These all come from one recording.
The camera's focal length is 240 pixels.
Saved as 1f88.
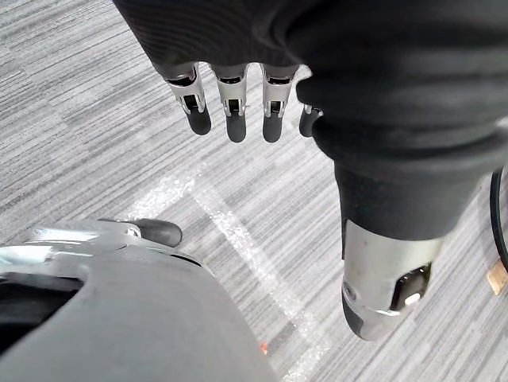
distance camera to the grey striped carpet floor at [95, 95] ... 512 millimeters.
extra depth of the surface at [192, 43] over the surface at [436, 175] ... 24 millimeters.
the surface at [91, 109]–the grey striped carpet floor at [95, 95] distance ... 34 millimeters.
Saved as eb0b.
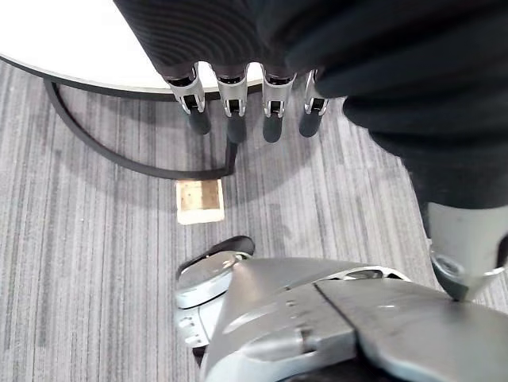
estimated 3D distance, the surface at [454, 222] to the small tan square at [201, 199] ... 545 millimeters.
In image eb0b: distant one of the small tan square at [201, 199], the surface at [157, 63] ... The small tan square at [201, 199].
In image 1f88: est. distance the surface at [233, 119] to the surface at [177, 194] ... 409 millimeters.
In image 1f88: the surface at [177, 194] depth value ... 550 millimeters.
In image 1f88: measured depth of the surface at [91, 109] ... 509 millimeters.
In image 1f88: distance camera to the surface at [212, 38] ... 74 millimeters.
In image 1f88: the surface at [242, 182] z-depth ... 601 millimeters.
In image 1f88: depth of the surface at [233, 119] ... 182 millimeters.
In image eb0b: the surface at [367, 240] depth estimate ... 621 millimeters.
